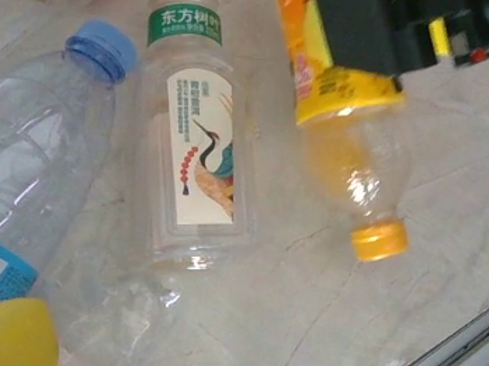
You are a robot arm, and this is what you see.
Is the statement 'the blue-capped bottle at (13,174) is to the right of the gripper, as the camera sees it' true or false? Return JSON.

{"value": "false"}

Panning a tight window horizontally from the green-labelled bottle at (191,132) toward the blue-capped bottle at (13,174): is that a pan to the left or right? Return JSON.

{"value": "left"}

